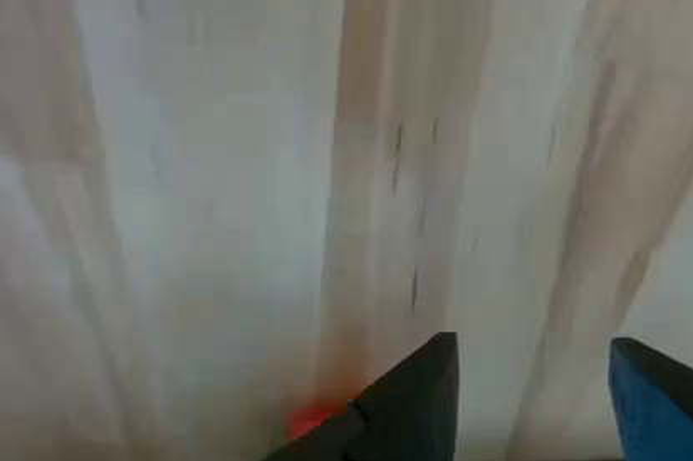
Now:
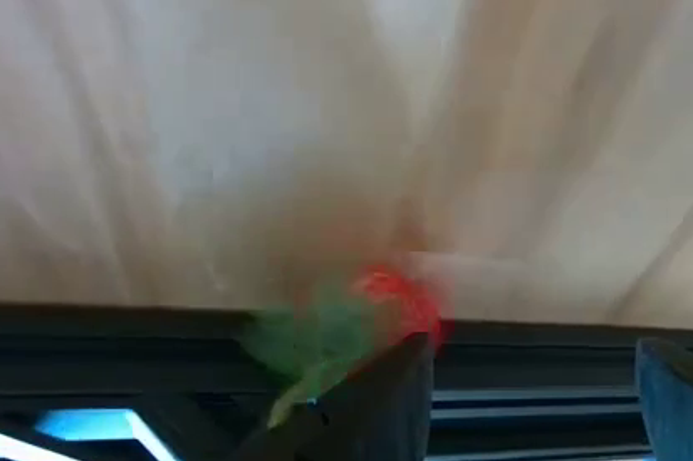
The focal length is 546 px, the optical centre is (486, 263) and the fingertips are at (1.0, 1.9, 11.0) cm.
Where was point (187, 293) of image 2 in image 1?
[172, 459]
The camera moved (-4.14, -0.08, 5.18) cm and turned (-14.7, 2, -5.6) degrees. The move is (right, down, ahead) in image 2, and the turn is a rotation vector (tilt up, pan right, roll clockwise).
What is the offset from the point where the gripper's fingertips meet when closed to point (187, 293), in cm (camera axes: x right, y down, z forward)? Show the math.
Match in image 1: (172, 459)
Lens distortion: small, but the parallax is too slight for a reliable depth
Depth ≈ 11.6 cm
Right of the camera = (x − centre x) × depth ÷ focal length = (187 − 486) × 11.6 ÷ 546 = -6.4 cm
Down from the camera = (y − centre y) × depth ÷ focal length = (293 − 263) × 11.6 ÷ 546 = 0.6 cm
Offset = (right, down, depth) − fingertips = (-6.4, 0.6, 11.6) − (1.0, 1.9, 11.0) = (-7.4, -1.3, 0.6) cm
Is that point where the fingertips would close? no
